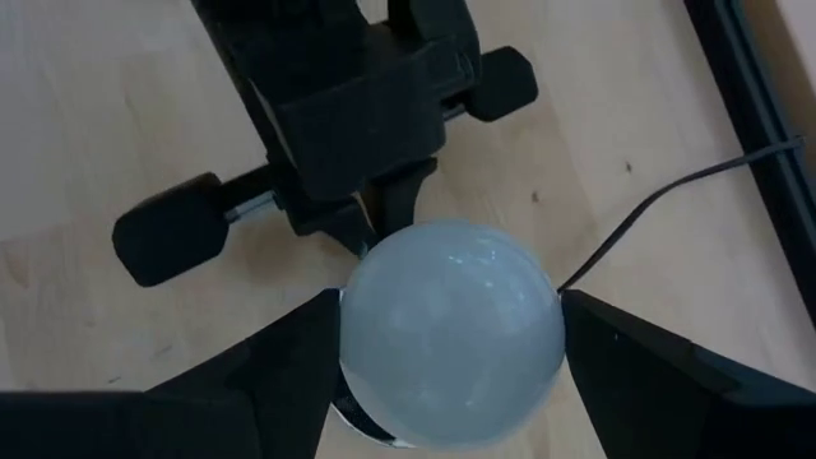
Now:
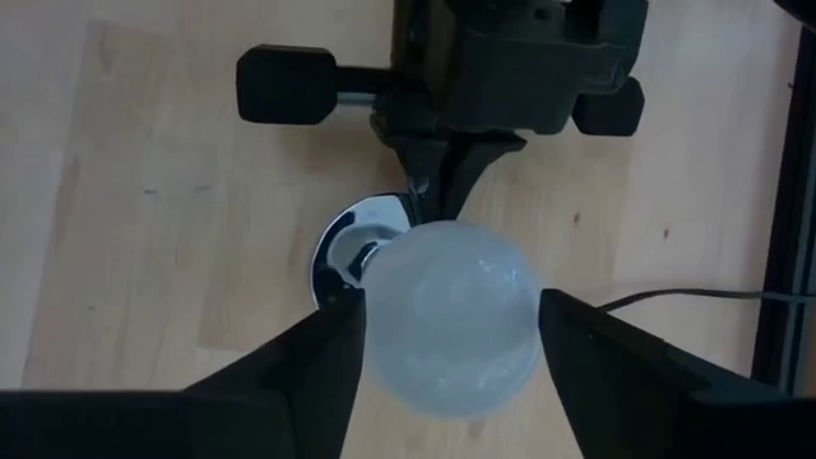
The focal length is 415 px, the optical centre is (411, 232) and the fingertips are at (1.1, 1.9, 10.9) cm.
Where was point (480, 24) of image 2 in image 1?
[287, 95]
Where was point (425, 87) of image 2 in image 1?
[295, 169]
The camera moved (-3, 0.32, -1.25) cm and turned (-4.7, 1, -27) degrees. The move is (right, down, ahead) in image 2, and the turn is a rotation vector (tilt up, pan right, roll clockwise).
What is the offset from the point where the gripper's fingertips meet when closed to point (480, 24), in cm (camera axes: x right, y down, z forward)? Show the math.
Match in image 1: (287, 95)
Lens distortion: small
With the camera's turn undone = (287, 95) rotated by (4.7, -1, 27) degrees = (362, 11)
Shift in x = 362 − 480 = -118 px
Pixels from centre = 362 − 411 = -49 px
Depth = (focal length × move right − pixels from centre × move ahead) ÷ shift = (415 × (-3) − (-49) × (-1.25)) ÷ (-118) = (-1245 − 61.25) ÷ (-118) = -1306.25 ÷ (-118) = 11.1 cm
Right of the camera = (x − centre x) × depth ÷ focal length = (480 − 411) × 11.1 ÷ 415 = 1.8 cm
Down from the camera = (y − centre y) × depth ÷ focal length = (24 − 232) × 11.1 ÷ 415 = -5.6 cm
From the fingertips = (right, down, depth) − fingertips = (1.8, -5.6, 11.1) − (1.1, 1.9, 10.9) = (0.7, -7.5, 0.2) cm
Is that point where the fingertips would close? no
